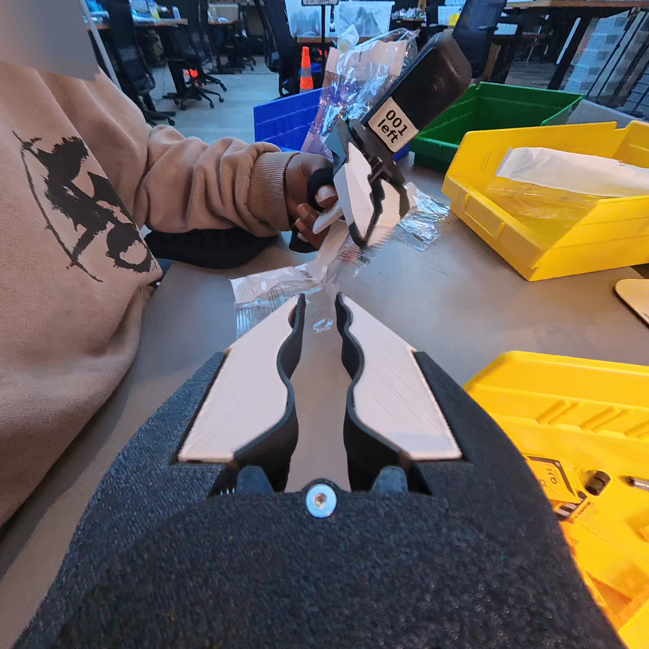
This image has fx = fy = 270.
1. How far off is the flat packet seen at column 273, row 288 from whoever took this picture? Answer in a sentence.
I'd say 296 mm.
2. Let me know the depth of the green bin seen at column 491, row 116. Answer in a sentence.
It's 637 mm away.
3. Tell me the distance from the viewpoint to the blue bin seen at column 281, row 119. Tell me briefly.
522 mm.
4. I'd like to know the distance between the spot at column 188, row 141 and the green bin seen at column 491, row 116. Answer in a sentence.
That's roughly 693 mm.
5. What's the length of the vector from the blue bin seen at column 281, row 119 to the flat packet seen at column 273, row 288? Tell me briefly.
Around 421 mm, point to point.
